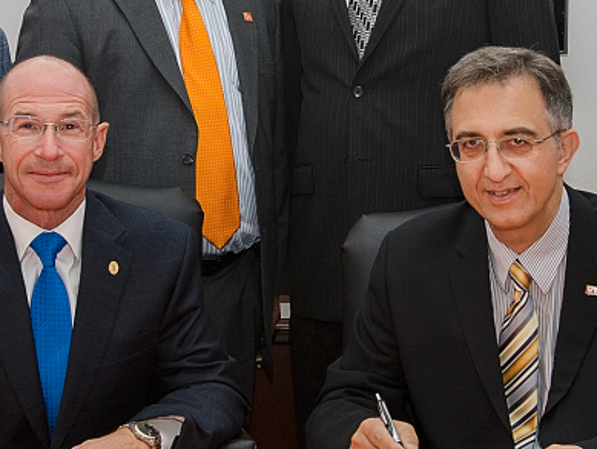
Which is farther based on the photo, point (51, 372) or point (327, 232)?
point (327, 232)

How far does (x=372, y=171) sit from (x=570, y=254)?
2.56 feet

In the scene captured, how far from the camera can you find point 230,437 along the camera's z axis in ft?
6.47

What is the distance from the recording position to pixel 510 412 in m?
1.91

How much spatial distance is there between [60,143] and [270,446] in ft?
5.97

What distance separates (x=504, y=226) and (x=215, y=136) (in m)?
0.93

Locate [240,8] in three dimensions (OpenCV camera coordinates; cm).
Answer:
(-14, -51, 283)

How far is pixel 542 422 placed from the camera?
1.88 metres

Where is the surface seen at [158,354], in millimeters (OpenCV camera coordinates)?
(-240, 222, 2067)

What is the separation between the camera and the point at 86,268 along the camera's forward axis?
2018 millimetres

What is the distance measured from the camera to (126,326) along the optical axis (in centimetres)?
201

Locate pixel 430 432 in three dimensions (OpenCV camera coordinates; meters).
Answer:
(0.21, 0.33, 1.95)

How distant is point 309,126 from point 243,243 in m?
0.31

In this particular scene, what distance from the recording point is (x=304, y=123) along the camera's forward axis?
275 cm

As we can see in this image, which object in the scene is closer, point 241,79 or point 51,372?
point 51,372

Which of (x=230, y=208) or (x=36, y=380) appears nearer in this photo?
(x=36, y=380)

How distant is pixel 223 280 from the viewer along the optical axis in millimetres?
2734

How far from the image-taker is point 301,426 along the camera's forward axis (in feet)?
9.39

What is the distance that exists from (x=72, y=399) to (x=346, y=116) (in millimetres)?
990

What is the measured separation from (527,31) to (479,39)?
0.10 meters

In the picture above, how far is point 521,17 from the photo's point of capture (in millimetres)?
2637
